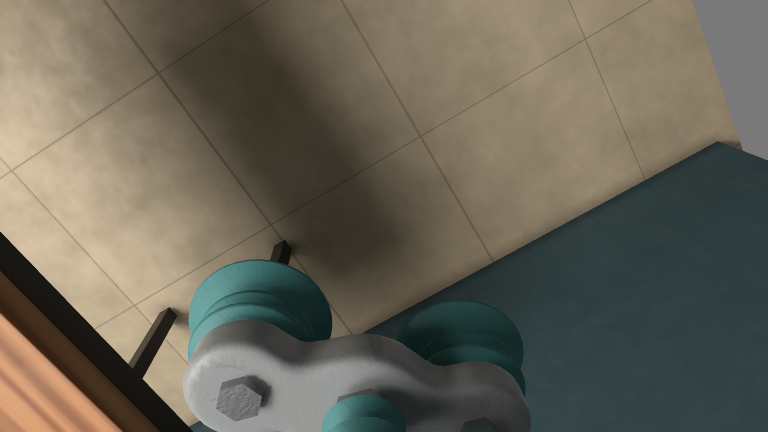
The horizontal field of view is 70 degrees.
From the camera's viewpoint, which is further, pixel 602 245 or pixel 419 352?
pixel 602 245

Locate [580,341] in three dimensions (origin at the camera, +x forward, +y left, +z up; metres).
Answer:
(1.080, -0.390, -0.249)

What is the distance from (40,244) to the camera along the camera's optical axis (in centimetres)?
140.7

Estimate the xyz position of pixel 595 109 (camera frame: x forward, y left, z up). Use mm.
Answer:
(1353, -526, 265)

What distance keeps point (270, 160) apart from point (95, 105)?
16.65 inches

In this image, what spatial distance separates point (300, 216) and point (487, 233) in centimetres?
50.0

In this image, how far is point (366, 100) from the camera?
131.5 centimetres

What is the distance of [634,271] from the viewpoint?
1.163 metres

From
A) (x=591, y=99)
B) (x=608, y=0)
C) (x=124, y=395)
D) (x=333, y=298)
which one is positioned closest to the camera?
(x=124, y=395)

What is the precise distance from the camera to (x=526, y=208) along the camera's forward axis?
1.442 meters

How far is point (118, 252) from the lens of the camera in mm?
1426

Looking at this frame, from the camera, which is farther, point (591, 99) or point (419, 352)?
point (591, 99)

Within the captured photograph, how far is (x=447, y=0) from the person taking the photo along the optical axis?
1241 millimetres

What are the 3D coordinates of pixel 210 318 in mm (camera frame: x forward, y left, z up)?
(110, 35, -21)

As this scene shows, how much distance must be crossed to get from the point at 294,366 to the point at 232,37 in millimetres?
1268

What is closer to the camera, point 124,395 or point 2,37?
point 124,395

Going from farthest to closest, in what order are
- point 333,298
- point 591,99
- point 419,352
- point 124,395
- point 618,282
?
1. point 333,298
2. point 591,99
3. point 618,282
4. point 124,395
5. point 419,352

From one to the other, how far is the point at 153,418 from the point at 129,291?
90.3 cm

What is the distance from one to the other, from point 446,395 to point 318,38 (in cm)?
124.4

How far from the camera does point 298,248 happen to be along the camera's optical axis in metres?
1.450

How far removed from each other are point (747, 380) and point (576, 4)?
2.830 feet

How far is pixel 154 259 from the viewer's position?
1439 millimetres

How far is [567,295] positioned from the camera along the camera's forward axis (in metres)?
1.215
